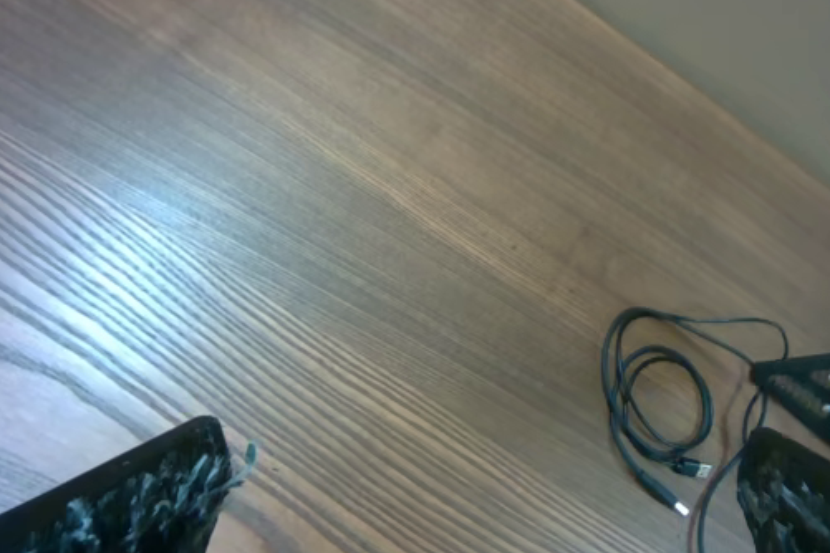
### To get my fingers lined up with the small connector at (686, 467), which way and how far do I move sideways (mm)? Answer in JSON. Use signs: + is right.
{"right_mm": 165}

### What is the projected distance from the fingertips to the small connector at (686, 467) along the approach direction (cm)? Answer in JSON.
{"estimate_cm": 25.8}

